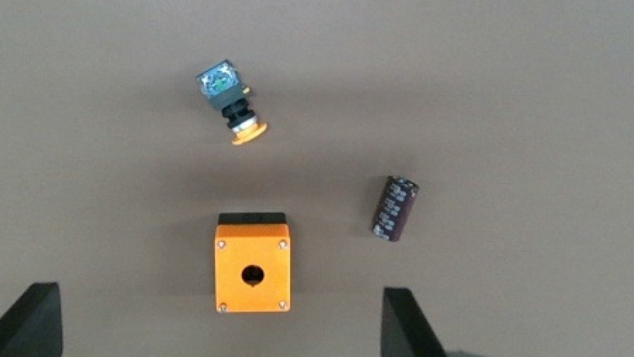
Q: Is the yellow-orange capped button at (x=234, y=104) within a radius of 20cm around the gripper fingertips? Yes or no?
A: No.
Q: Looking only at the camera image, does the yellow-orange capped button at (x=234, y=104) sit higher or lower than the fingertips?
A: Higher.
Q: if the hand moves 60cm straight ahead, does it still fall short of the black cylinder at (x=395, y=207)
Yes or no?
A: No.
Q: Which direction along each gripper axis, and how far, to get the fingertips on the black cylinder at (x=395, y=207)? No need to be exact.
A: 6in to the right, 4in down and 15in forward.
